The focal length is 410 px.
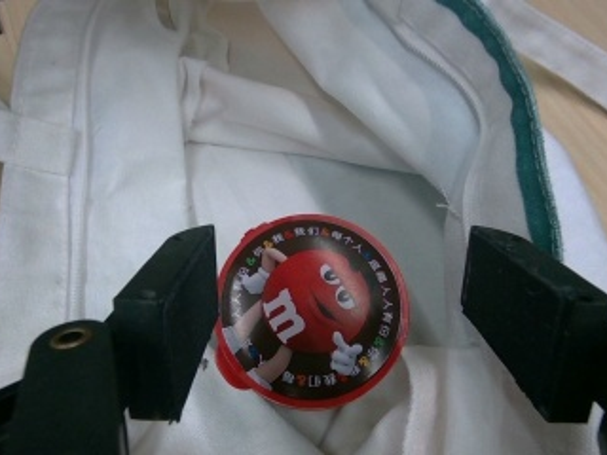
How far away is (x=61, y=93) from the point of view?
7.89 inches

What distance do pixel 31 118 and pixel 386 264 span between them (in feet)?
0.575

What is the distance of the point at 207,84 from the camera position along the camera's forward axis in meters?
0.222

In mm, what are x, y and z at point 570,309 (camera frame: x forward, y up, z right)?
(65, -13, 42)

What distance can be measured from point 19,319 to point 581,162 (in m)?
0.305

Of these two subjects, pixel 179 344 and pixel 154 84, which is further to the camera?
pixel 154 84

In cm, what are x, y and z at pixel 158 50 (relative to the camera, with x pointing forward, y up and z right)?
(22.0, 9.5, -7.8)

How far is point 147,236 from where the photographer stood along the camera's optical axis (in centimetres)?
20.1

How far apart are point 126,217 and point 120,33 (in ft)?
0.320

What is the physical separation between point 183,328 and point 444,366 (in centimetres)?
11.1

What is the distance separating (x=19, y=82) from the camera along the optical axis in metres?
0.189

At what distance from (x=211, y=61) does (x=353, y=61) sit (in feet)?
0.318

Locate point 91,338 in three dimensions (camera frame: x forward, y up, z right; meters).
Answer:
(0.062, -0.017, -0.032)

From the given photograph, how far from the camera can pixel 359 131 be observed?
214 mm

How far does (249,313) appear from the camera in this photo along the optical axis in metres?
0.132

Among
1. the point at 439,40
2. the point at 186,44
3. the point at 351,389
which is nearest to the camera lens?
the point at 351,389

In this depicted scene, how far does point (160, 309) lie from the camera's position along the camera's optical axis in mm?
64

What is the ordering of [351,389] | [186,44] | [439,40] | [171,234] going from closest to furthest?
[351,389] → [439,40] → [171,234] → [186,44]

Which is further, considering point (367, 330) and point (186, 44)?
point (186, 44)

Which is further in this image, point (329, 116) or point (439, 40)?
point (329, 116)

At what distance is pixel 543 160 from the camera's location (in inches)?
4.82

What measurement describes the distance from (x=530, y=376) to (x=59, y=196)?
0.201 m

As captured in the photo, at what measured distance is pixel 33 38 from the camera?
0.613ft
